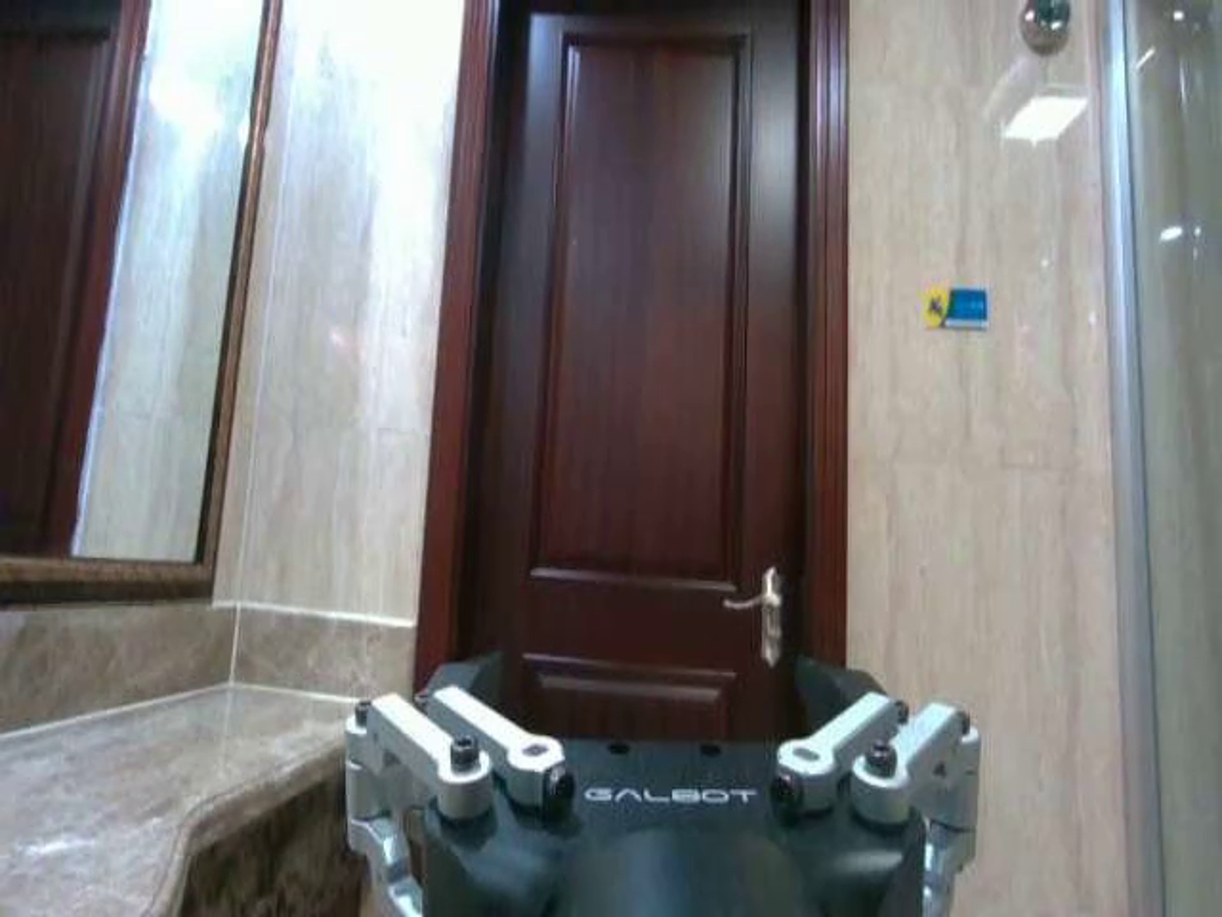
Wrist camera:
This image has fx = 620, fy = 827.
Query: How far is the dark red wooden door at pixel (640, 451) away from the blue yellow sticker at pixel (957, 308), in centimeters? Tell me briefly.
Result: Close to 68.3cm.
